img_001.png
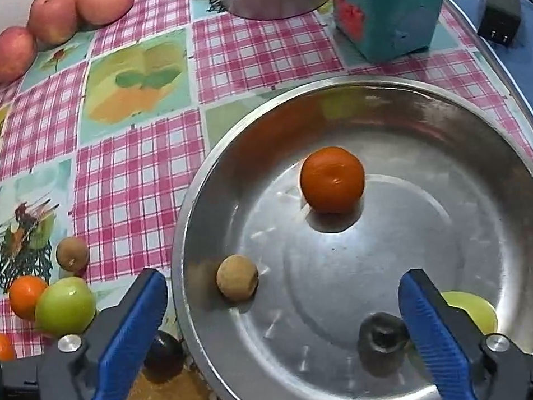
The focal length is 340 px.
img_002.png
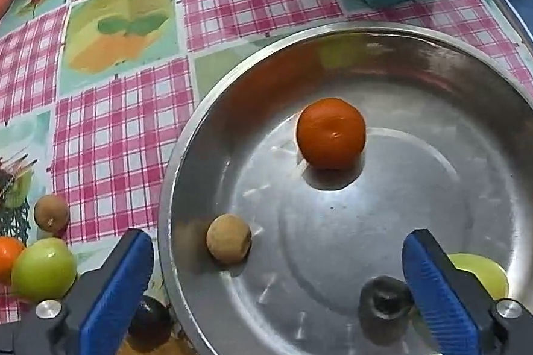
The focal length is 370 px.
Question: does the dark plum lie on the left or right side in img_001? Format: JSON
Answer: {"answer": "left"}

